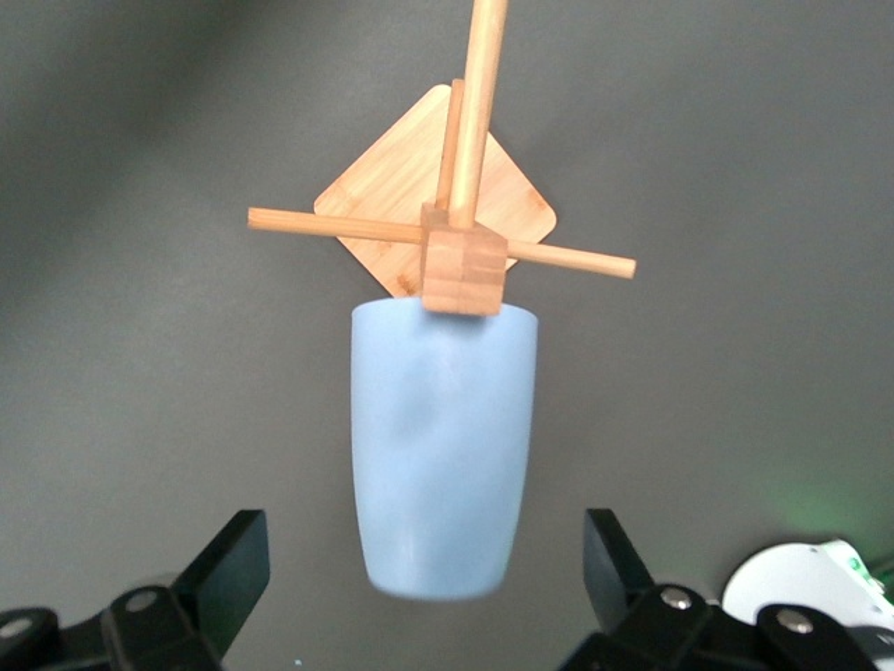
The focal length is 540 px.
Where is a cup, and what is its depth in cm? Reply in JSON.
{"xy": [442, 383], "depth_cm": 18.3}
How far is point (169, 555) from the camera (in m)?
0.575
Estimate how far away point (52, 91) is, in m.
0.456
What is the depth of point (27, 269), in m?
0.492
